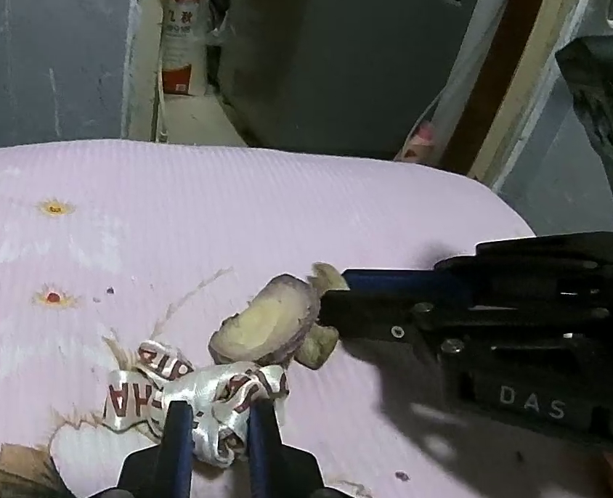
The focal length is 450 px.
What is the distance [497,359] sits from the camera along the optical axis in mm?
115

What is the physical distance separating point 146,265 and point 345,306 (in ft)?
0.264

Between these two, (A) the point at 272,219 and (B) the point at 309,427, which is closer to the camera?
(B) the point at 309,427

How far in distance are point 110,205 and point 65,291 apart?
0.179 ft

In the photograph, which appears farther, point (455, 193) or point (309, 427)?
point (455, 193)

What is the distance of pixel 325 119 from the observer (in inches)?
44.45

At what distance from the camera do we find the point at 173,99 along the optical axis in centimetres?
140.9

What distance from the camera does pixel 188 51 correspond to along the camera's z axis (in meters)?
1.364

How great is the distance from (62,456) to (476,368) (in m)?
0.120

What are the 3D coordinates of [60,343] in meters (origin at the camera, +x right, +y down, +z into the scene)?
(-0.081, 0.031, 0.130)

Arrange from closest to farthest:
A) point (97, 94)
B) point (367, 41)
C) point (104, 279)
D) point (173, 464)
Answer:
point (173, 464) < point (104, 279) < point (97, 94) < point (367, 41)

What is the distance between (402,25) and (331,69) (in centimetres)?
22.1

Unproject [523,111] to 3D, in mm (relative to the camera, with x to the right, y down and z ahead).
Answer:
(455, -286, 811)

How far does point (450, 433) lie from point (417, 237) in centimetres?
11.4

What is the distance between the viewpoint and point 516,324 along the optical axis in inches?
4.76

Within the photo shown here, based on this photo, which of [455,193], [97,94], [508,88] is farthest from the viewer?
[508,88]

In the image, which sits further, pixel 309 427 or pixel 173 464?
pixel 309 427

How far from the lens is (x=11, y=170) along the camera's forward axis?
0.179 meters

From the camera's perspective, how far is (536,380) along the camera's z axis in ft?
0.340

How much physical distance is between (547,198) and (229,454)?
98.9 cm

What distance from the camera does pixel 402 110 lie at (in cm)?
118.2

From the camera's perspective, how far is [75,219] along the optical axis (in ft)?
0.566

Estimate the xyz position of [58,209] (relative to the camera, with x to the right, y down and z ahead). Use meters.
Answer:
(-0.107, -0.020, 0.173)
